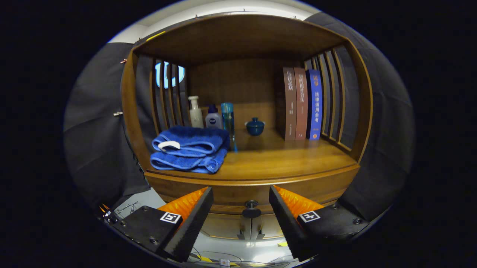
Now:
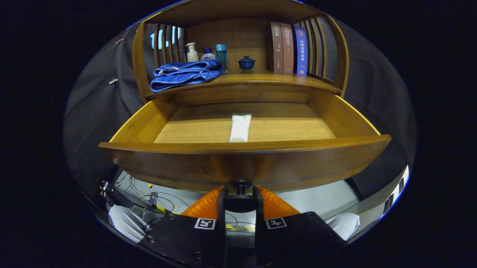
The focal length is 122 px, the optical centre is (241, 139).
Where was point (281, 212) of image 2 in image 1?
on the gripper
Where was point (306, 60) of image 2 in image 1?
[320, 118]
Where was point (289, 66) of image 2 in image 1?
[302, 131]
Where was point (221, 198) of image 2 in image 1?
on the gripper
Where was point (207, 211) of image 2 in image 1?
on the gripper
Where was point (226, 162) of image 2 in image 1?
moved
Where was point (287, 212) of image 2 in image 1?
on the gripper
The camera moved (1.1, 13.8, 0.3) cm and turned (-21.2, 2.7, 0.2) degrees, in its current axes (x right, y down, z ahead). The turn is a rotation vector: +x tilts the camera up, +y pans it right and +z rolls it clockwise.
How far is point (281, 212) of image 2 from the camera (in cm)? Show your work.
In image 1: it moves with the camera, so can't triangulate
Depth by eye ≈ 7.5 cm
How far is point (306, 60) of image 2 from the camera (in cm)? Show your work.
In image 1: (320, 118)
Lens distortion: too large to triangulate
Depth by eye ≈ 29.8 cm
